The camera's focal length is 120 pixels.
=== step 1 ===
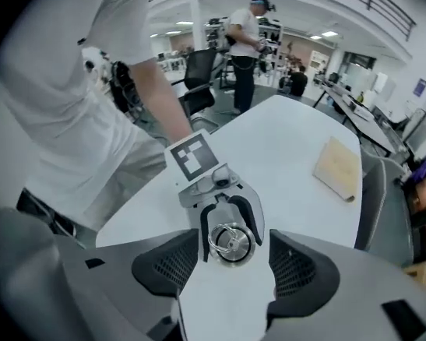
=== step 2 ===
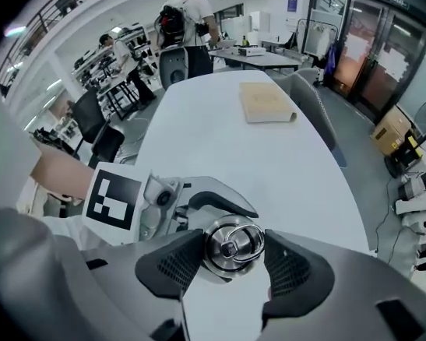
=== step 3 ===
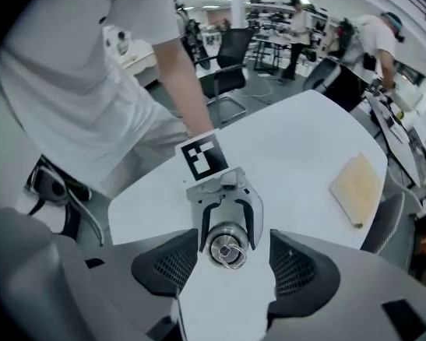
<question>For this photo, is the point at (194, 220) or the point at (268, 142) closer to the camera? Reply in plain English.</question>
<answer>The point at (194, 220) is closer.</answer>
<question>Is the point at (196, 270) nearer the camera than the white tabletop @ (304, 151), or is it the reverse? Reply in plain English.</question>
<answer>That's the point at (196, 270).</answer>
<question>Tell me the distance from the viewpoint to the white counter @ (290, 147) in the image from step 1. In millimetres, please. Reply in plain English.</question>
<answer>Its depth is about 366mm.</answer>
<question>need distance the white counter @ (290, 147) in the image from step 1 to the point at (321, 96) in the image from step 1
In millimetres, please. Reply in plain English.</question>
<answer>About 1719mm.</answer>
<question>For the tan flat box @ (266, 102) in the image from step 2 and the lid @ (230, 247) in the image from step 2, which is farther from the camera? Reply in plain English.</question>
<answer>The tan flat box, it's more distant.</answer>
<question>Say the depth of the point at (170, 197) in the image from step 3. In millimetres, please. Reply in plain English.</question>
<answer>It's about 322mm away.</answer>
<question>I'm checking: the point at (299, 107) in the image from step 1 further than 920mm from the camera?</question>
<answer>no</answer>
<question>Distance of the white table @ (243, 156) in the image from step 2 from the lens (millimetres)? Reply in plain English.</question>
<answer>About 291mm.</answer>
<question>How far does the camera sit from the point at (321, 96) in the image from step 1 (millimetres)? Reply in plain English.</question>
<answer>I'd estimate 1082mm.</answer>
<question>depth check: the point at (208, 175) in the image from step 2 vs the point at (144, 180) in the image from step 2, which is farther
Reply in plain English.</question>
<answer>The point at (208, 175) in the image from step 2 is deeper.</answer>
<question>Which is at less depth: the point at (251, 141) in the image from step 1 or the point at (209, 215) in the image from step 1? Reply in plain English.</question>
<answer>Pretty sure it's the point at (209, 215) in the image from step 1.</answer>
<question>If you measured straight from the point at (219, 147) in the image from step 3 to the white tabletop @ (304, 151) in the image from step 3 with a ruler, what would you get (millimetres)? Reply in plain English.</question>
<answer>About 328mm apart.</answer>
